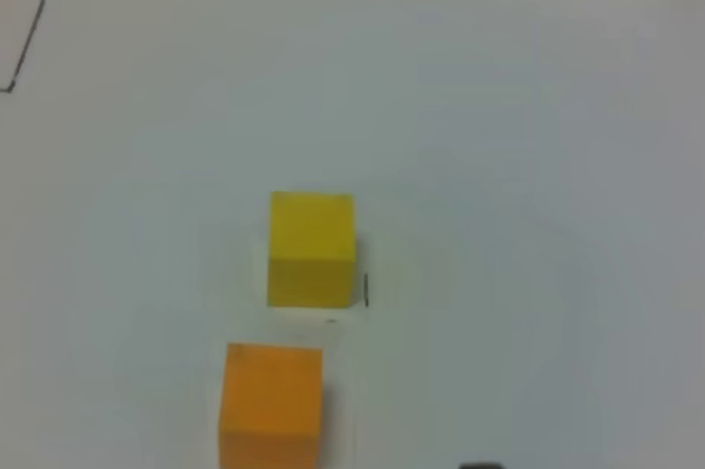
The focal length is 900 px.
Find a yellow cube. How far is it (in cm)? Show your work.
Pixel: (313, 257)
Edges: (310, 306), (314, 193)
Size in the image = √((314 − 310)² + (306 − 193)²) = 113 px
Actual size ≈ 5.5 cm
Distance from the camera = focal length × actual size ÷ size in the image = 900 × 5.5 ÷ 113 = 43.8 cm
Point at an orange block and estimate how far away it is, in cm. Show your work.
Pixel: (270, 416)
Edges: (222, 407), (321, 413)
Size in the image = √((321 − 222)² + (413 − 407)²) = 99 px
Actual size ≈ 4.0 cm
Distance from the camera = focal length × actual size ÷ size in the image = 900 × 4.0 ÷ 99 = 36.4 cm
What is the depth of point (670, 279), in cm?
47.8
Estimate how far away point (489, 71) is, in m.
0.57
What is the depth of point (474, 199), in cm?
50.3
